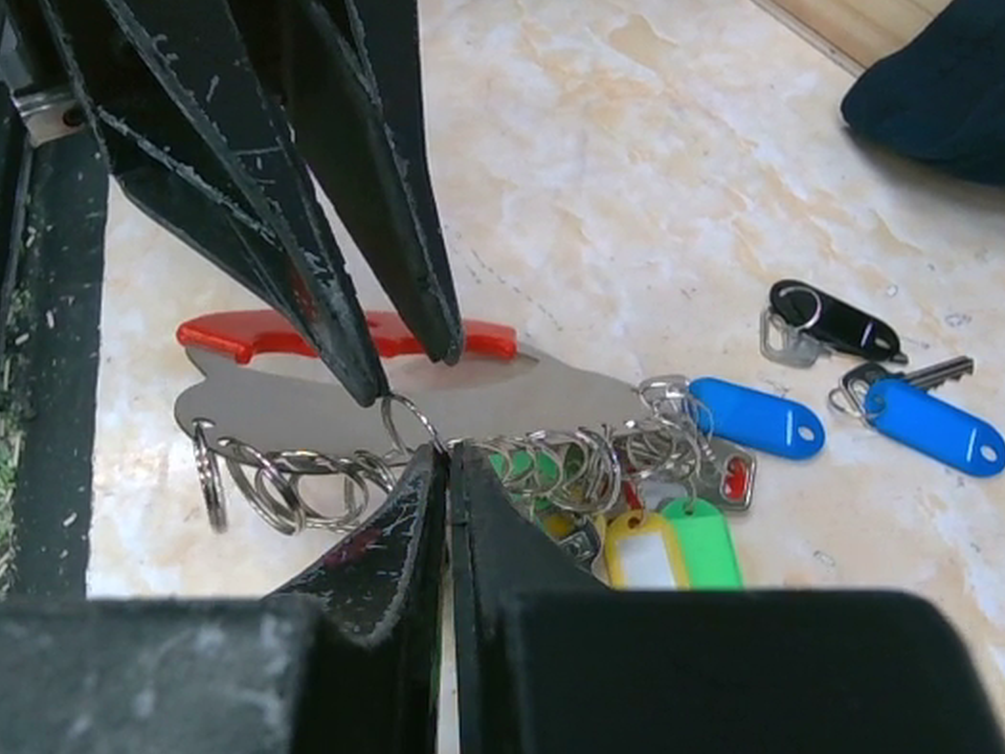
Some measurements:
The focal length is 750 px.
Operator: Quick check: width of the blue tag seen at column 762, row 421 (millimeters)? A rough figure will do. Digits only.
Robot: 19
Operator: What's the range from the camera to the blue tag seen at column 762, row 421 (millimeters)? A rough figure will do. Digits only.
Robot: 246
Operator: Guess the length of the blue tag seen at column 762, row 421. (in millimeters) A rough figure will do. Digits only.
Robot: 41
Operator: Please determine how far apart the green tag seen at column 701, row 529 and the blue tag seen at column 762, row 421 are. (in millimeters) A rough figure will do. Digits only.
Robot: 45
Operator: Quick one: depth of the green tag seen at column 701, row 529 (millimeters)? A rough figure will do. Digits only.
Robot: 226
